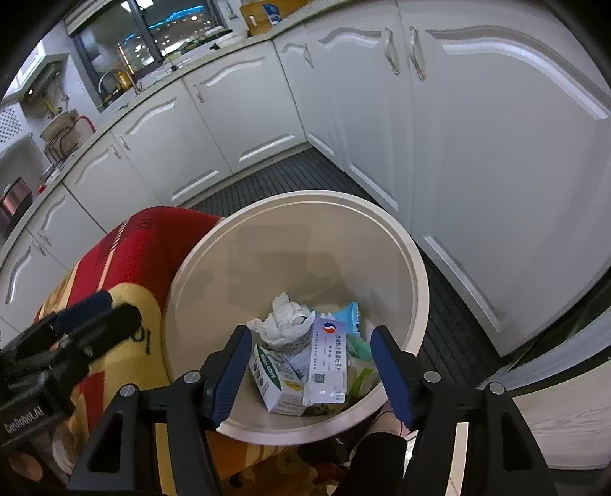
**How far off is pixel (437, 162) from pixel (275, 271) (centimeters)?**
approx. 38.5 centimeters

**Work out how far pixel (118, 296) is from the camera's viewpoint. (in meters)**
approx. 0.163 meters

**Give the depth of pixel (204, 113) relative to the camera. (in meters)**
approx. 0.899 meters

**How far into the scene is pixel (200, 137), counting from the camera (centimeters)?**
approx. 99.1 centimeters

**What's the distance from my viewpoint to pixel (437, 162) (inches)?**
approx. 15.3 inches

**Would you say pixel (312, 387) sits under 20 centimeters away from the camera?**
no

